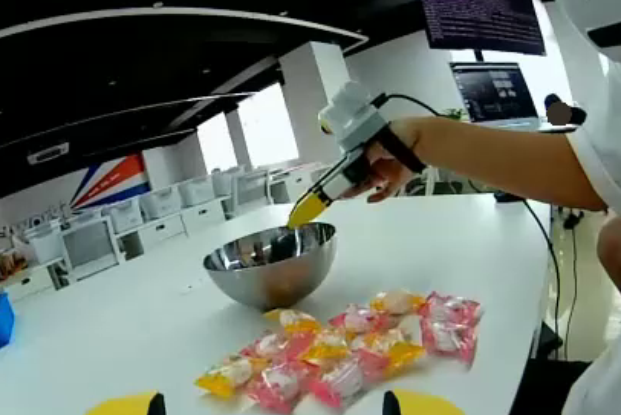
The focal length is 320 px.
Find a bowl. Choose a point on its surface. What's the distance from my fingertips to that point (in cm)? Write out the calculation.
Where the fingertips would meet: pixel (265, 365), depth ≈ 12.4 cm
Bowl: pixel (271, 267), depth ≈ 37.8 cm
Forward = object depth − fingertip depth = 37.8 − 12.4 = 25.4 cm
Right of the fingertips ≈ 0.2 cm
Down from the fingertips ≈ -2.0 cm
Straight-line distance = √(forward² + right² + down²) = √(25.4² + 0.2² + (-2.0)²) = 25.5 cm
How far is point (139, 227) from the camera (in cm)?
238.4
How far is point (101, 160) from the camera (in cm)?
545.4
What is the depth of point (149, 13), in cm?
226.6
